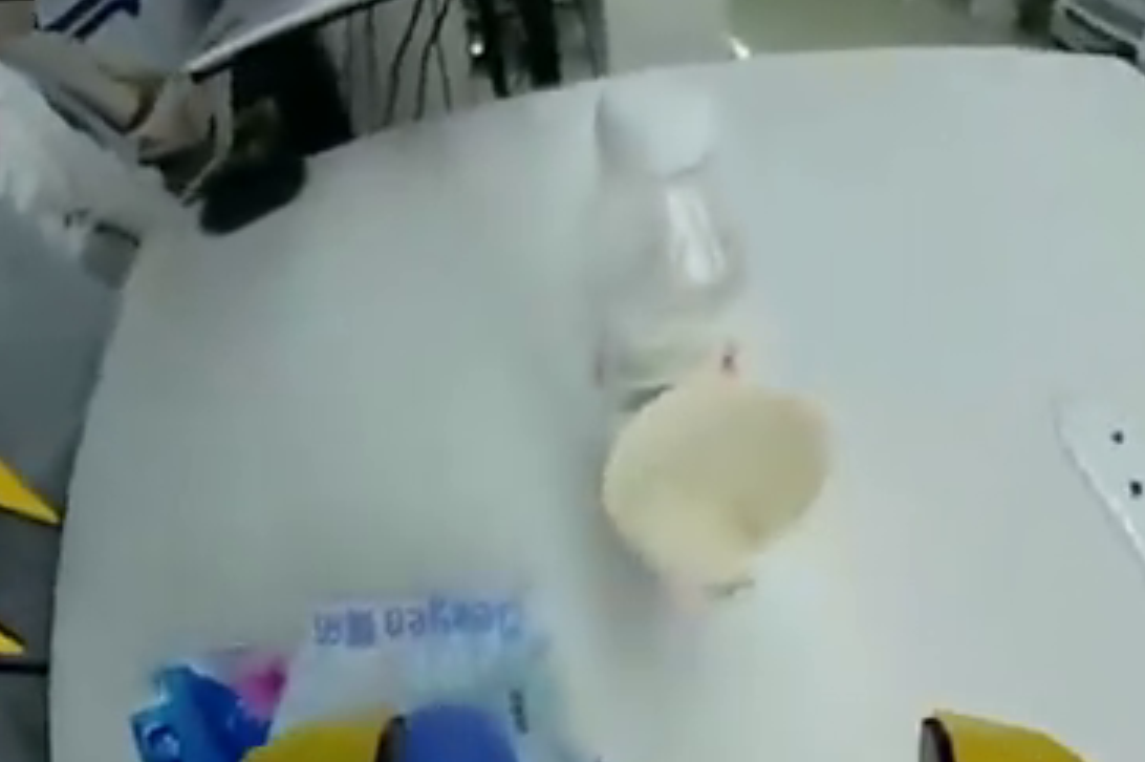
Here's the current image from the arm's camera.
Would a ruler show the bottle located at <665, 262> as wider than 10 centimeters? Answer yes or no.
No.

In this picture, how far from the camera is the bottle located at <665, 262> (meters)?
0.194 meters.

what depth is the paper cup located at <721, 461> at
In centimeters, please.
21.5 centimeters.

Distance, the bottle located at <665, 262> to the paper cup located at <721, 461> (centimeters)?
6.6 centimeters.

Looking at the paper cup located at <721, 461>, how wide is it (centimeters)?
6.2 centimeters.

